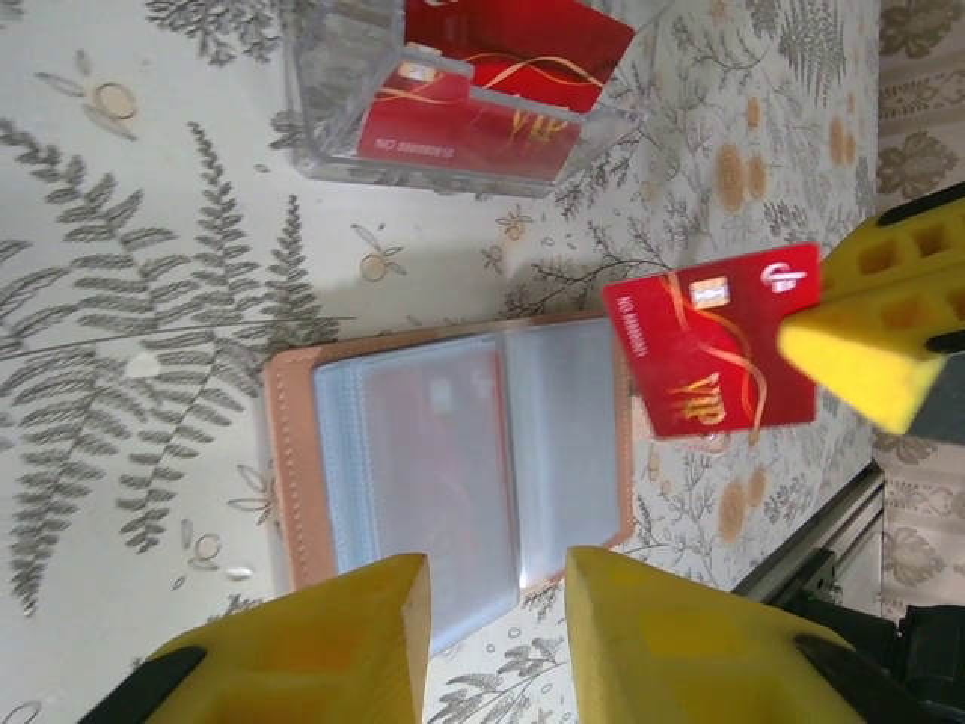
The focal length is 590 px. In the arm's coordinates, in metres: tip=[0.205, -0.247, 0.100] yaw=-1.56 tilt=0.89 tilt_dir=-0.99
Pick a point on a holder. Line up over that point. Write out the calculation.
Holder: pixel (297, 468)
Going straight down, the gripper lands at: (260, 492)
Offset right in the picture: about 0.007 m
Offset up in the picture: about 0.006 m
Picture right, in the arm's axes = (cos(yaw), sin(yaw)) = (cos(-1.56), sin(-1.56)) = (0.011, -1.000)
Picture up, in the arm's axes = (-sin(yaw), cos(yaw)) = (1.000, 0.011)
Move = offset right * picture right + offset up * picture up = 0.007 * (0.011, -1.000) + 0.006 * (1.000, 0.011) = (0.006, -0.007) m
Target = tip + move = (0.205, -0.247) + (0.006, -0.007) = (0.211, -0.254) m
Distance to move = sqrt(0.006^2 + (-0.007)^2) = 0.009 m
Lined up before the move (within 0.02 m)? 0.009 < 0.02, so yes
